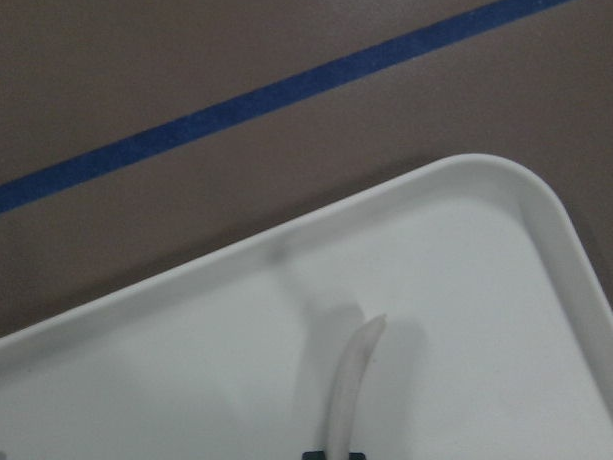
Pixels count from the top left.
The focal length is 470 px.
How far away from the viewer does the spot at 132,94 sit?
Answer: about 176 mm
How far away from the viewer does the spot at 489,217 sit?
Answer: about 174 mm
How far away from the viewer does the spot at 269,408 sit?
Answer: about 164 mm
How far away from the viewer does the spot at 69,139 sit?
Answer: about 173 mm
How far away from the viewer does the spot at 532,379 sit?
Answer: about 168 mm
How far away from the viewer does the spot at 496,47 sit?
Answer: about 184 mm
